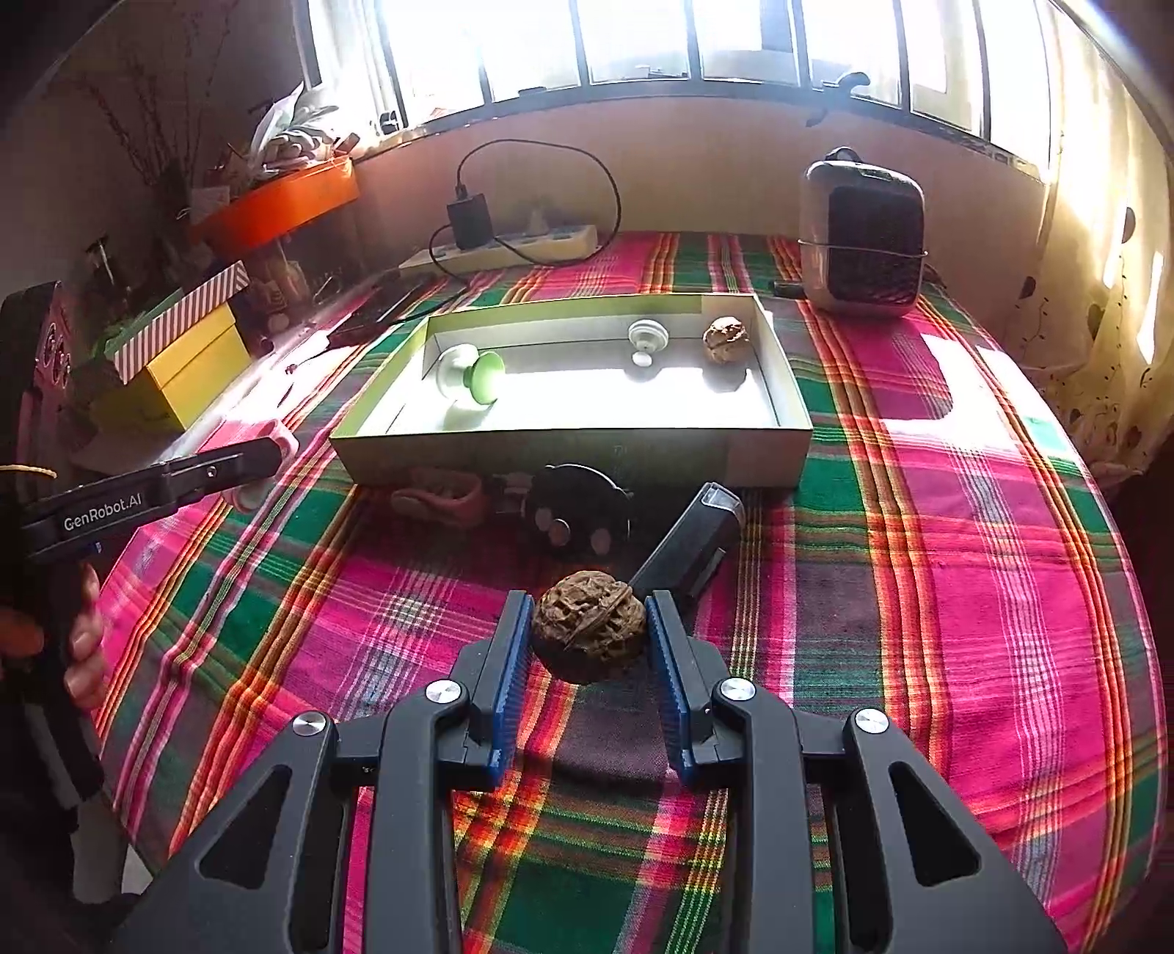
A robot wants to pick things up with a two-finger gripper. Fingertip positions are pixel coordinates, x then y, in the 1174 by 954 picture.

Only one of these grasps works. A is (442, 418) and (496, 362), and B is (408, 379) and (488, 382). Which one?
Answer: A

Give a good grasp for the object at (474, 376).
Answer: [[432, 386], [517, 399]]

